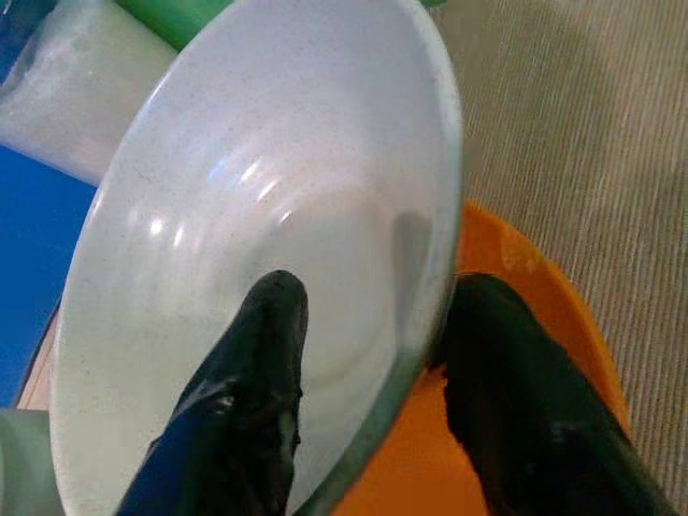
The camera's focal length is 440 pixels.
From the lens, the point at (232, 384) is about 6.5 cm away.
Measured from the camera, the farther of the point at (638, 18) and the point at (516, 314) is the point at (638, 18).
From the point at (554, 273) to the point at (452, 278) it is 7.8 cm.
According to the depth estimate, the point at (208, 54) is 16.6 cm from the camera.
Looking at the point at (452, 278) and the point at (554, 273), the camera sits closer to the point at (452, 278).
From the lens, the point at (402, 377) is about 6.8 cm away.
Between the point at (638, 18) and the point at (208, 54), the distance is 15.7 cm.
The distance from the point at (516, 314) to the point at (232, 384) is 4.7 cm.
